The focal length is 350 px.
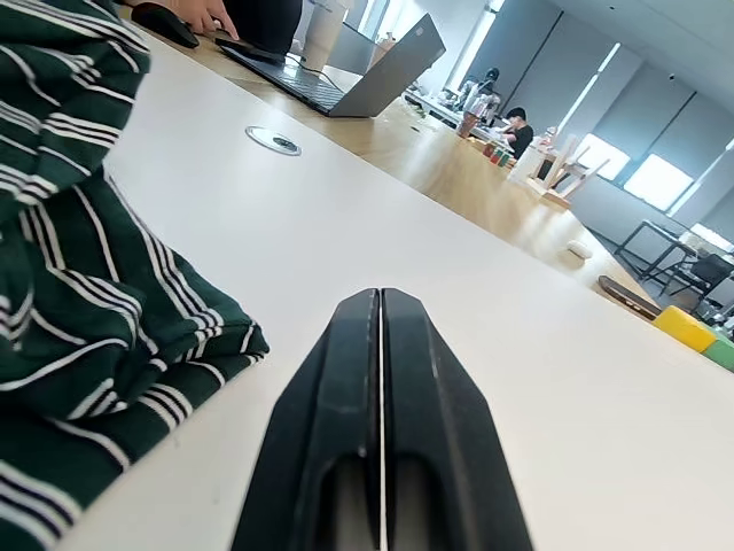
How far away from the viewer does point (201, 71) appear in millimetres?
465

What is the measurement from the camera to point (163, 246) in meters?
0.164

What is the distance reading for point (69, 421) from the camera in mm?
103

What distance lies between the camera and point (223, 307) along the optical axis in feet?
0.527

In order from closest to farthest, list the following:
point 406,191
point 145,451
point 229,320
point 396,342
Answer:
point 396,342 < point 145,451 < point 229,320 < point 406,191

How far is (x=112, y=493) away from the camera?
0.100 m

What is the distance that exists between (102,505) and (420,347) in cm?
10.2

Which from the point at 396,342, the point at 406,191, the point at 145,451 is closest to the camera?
the point at 396,342

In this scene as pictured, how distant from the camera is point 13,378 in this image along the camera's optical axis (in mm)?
97

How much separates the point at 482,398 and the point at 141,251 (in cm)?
15.6

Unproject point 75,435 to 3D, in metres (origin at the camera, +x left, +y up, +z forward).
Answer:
(0.087, -0.043, 0.102)

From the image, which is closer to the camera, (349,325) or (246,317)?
(349,325)

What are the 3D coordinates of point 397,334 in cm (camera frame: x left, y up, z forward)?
(-0.5, -0.9, 7.1)

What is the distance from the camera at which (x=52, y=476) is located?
9.3cm

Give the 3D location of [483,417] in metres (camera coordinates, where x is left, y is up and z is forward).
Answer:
(-0.020, -0.022, 0.061)

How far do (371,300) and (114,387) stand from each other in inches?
3.64

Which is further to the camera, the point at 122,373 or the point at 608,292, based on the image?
the point at 608,292

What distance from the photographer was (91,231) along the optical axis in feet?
0.481

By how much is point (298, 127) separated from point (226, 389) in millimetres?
426

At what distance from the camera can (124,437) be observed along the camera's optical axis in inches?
4.30

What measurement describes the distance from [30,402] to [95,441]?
21 millimetres

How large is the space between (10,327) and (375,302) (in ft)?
0.377

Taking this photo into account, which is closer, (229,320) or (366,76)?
(229,320)
